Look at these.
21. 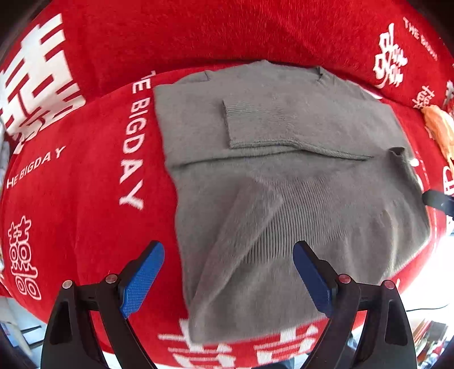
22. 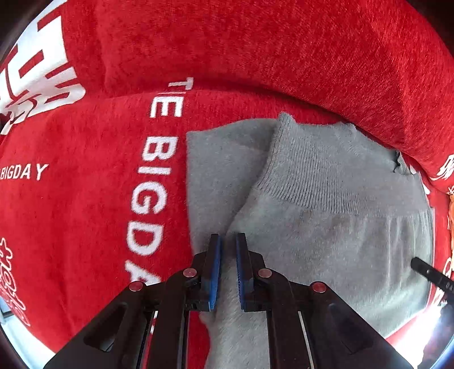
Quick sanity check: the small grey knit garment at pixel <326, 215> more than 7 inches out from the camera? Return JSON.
{"value": false}
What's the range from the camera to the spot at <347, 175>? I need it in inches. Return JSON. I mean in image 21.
{"value_in": 7.4}
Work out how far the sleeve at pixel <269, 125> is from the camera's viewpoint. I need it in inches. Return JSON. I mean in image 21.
{"value_in": 7.6}
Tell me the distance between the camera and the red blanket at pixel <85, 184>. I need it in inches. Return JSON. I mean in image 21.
{"value_in": 8.1}
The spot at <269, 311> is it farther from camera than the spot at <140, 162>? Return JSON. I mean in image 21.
{"value": false}
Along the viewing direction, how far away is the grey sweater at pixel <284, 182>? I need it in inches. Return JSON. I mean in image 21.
{"value_in": 7.2}
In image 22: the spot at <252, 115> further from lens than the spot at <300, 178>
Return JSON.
{"value": true}
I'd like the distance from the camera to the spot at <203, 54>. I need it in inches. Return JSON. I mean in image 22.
{"value_in": 5.0}
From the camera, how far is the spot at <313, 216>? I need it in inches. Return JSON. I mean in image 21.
{"value_in": 6.5}
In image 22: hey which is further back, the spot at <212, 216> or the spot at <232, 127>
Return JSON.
{"value": "spot at <232, 127>"}
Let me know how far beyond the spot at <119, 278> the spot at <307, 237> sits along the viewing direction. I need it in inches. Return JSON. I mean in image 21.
{"value_in": 3.6}
